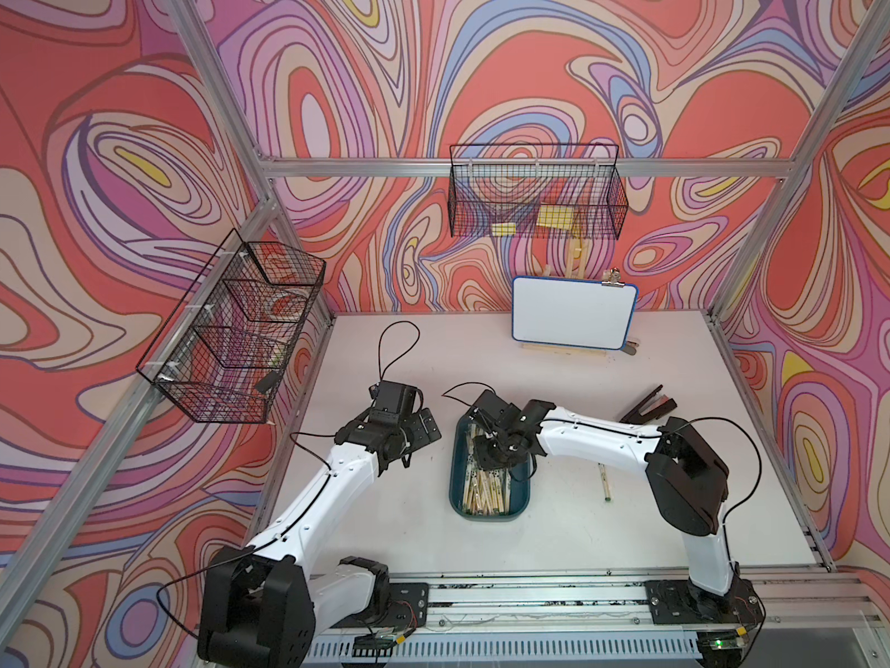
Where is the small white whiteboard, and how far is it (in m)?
(581, 312), 0.999 m
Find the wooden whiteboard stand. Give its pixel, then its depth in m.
(575, 259), 0.936 m
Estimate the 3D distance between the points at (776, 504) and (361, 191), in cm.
117.4
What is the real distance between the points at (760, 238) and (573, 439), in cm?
83.6
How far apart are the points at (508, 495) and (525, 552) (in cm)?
11.7
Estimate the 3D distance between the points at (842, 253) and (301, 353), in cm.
128.7
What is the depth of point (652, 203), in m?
1.006
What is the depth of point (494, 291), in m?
1.214
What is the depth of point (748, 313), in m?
1.108
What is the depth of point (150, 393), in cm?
61.1
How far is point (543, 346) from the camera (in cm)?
110.1
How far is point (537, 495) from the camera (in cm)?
89.4
